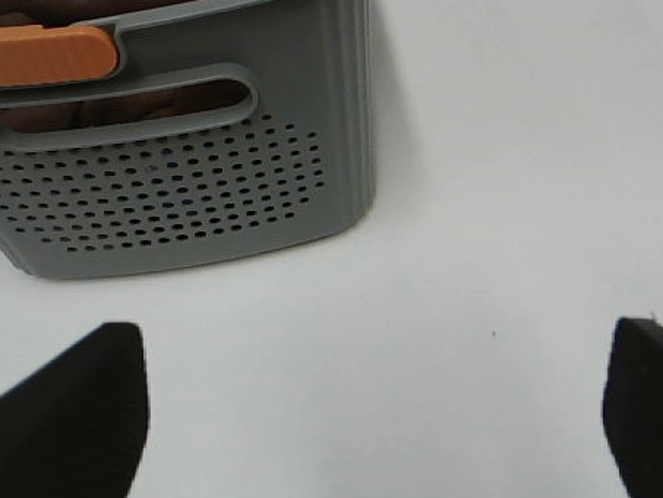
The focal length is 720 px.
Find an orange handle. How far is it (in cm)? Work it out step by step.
Position in the image: (18, 56)
Edges: (11, 28), (14, 85)
Size in pixels = √((14 - 11)² + (85 - 28)²) = 57 px
Actual size ≈ 2.4 cm
Distance from the camera = focal length · actual size / size in pixels = 720 · 2.4 / 57 = 30.3 cm
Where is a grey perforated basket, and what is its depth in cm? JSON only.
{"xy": [271, 170], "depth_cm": 38.7}
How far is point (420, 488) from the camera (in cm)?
35.3
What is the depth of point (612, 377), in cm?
11.8
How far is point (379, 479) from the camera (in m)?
0.357
